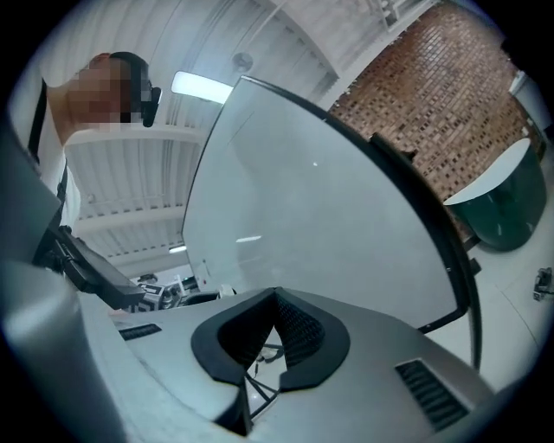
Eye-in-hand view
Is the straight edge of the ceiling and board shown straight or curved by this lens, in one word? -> Curved
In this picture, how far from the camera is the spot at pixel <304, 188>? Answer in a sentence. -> It's 255 mm away.
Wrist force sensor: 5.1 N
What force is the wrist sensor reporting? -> The wrist force sensor is reporting 5.1 N.
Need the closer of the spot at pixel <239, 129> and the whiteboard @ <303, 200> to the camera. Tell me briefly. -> Looks like the whiteboard @ <303, 200>.
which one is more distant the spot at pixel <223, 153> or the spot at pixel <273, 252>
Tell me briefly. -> The spot at pixel <223, 153>, I'd say.
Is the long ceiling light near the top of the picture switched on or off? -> The ceiling light is switched on.
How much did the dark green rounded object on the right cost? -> I can't tell what the green object cost from a photo.
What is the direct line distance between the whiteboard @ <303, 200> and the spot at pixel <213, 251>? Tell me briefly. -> Around 523 mm, point to point.
